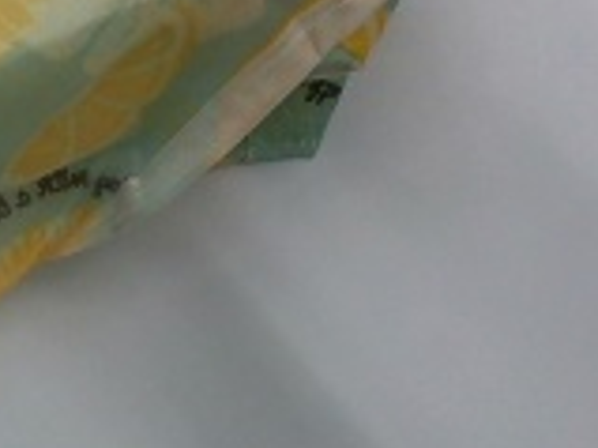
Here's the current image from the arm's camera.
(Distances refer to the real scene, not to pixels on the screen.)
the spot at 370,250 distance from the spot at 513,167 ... 0.04 m.
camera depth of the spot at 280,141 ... 0.17 m.
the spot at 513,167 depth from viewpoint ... 0.20 m.
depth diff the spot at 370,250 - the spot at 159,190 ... 0.05 m.
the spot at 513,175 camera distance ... 0.20 m.
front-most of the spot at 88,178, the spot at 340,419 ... The spot at 88,178.
